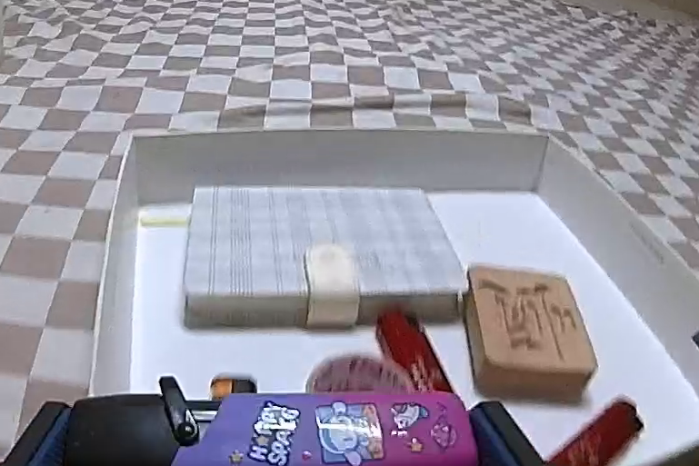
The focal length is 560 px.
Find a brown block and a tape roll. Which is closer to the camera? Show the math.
Brown block: at (528, 333), depth ≈ 25.3 cm
Tape roll: at (351, 371), depth ≈ 22.6 cm
Compare the depths: 22.6 < 25.3
Answer: tape roll
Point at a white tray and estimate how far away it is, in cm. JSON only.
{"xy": [110, 292], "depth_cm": 24.0}
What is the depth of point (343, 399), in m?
0.11
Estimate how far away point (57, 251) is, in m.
0.32
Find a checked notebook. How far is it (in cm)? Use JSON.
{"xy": [319, 252], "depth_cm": 29.3}
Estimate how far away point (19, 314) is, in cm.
27.4
